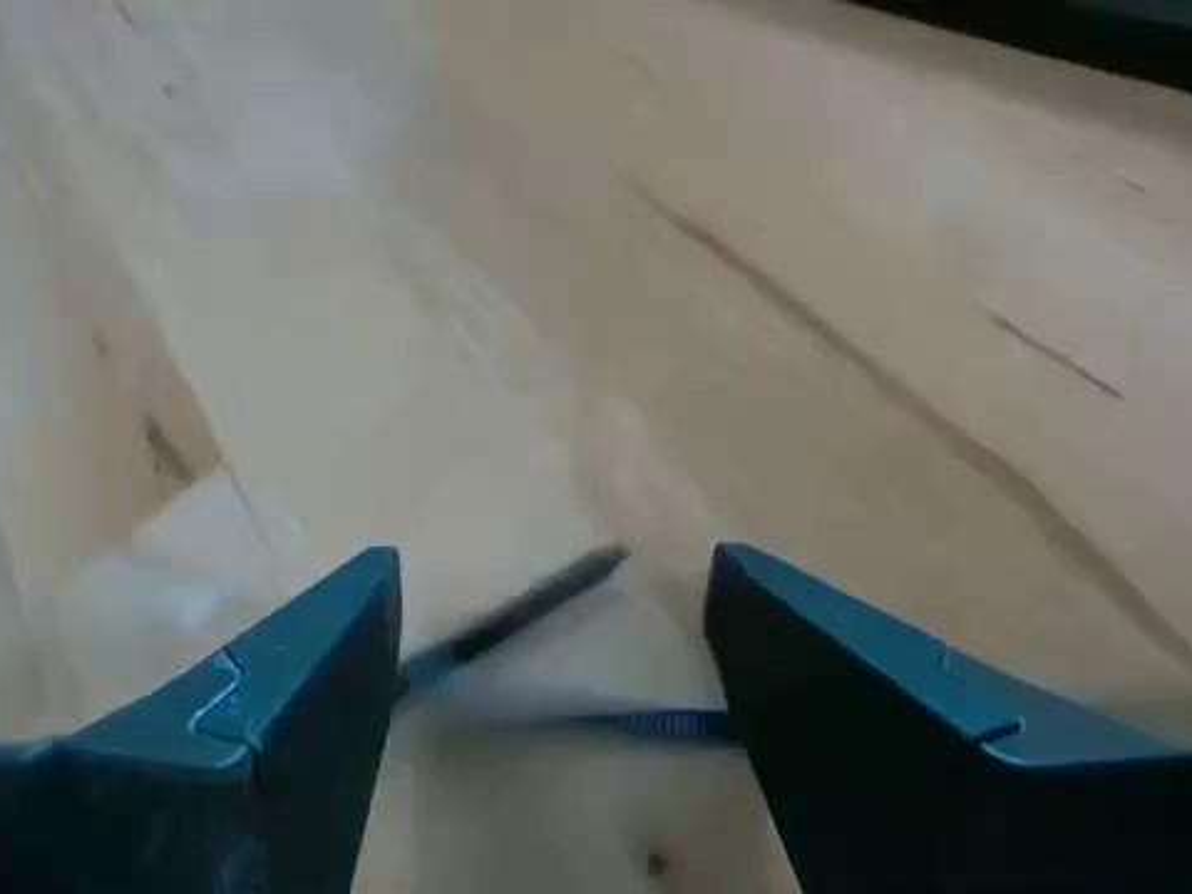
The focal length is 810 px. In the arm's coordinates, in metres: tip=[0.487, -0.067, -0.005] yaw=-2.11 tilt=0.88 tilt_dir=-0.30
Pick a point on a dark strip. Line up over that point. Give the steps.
Dark strip: pixel (515, 617)
Where the gripper would land: (574, 592)
Error right in the image ~ -0.009 m
Error up in the image ~ -0.003 m
Image right, in the arm's axes = (cos(yaw), sin(yaw)) = (cos(-2.11), sin(-2.11)) = (-0.513, -0.858)
Image up, in the arm's axes = (-sin(yaw), cos(yaw)) = (0.858, -0.513)
Move = error right * image right + error up * image up = -0.009 * (-0.513, -0.858) + (-0.003) * (0.858, -0.513) = (0.002, 0.009) m
New position = tip + move = (0.487, -0.067) + (0.002, 0.009) = (0.489, -0.058) m
Distance to move = sqrt(0.002**2 + 0.009**2) = 0.009 m
Lined up already (within 0.02 m)? 0.009 < 0.02, so yes
